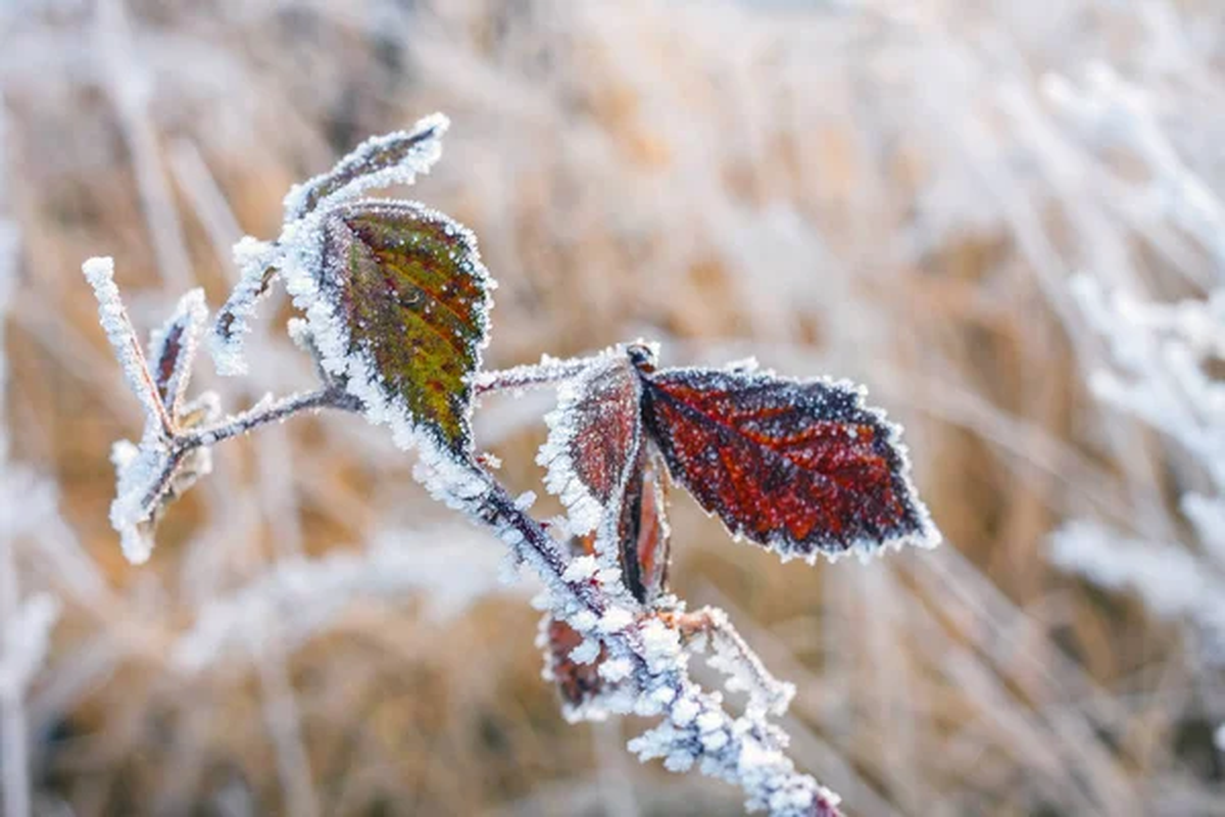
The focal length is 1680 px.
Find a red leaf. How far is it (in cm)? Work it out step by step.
Position in the image: (787, 460)
Edge pixels: (644, 395), (938, 534)
Apparent span = √((938 − 644)² + (534 − 395)²) = 325 px
True span ≈ 4.2 cm
Distance from the camera = focal length × true span / apparent span = 1680 × 4.2 / 325 = 21.7 cm
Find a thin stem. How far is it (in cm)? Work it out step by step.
Position in the image: (241, 427)
Edge pixels: (141, 501), (339, 389)
Apparent span = √((339 − 141)² + (501 − 389)²) = 227 px
True span ≈ 2.9 cm
Distance from the camera = focal length × true span / apparent span = 1680 × 2.9 / 227 = 21.5 cm
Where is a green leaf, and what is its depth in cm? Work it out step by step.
Position in the image: (411, 309)
Edge pixels: (372, 201), (464, 454)
Apparent span = √((464 − 372)² + (454 − 201)²) = 269 px
True span ≈ 3.3 cm
Distance from the camera = focal length × true span / apparent span = 1680 × 3.3 / 269 = 20.6 cm
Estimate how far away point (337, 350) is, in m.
0.205
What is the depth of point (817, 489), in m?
0.219
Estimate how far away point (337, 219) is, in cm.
21.3
